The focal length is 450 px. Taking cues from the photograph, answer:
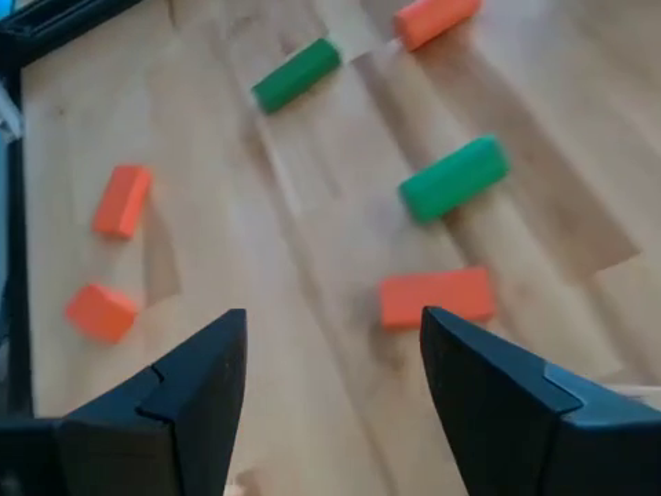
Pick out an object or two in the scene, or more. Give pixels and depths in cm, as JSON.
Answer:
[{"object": "green block", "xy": [453, 175], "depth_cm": 27.9}, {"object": "red block", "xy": [439, 296], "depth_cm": 26.2}]

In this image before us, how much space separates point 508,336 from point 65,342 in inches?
12.09

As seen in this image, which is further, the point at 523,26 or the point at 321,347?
the point at 523,26

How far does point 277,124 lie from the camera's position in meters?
0.359

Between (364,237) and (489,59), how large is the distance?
0.167m

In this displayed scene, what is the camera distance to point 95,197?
14.68 inches

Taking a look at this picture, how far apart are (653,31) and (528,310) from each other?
0.218 metres

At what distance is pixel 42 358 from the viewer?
1.045 ft

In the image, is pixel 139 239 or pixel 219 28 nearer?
pixel 139 239

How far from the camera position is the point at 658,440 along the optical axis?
47 millimetres

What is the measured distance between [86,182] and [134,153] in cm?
5.2

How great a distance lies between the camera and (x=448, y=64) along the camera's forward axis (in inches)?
13.61

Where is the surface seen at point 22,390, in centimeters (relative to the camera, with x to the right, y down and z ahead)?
(-22.8, 10.6, 31.1)

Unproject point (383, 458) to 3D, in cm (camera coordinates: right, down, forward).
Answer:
(2.9, 11.5, 24.6)

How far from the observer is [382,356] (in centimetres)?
26.9

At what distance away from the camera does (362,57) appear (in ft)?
1.207

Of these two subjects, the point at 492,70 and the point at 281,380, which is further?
the point at 492,70

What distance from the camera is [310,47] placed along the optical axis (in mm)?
364
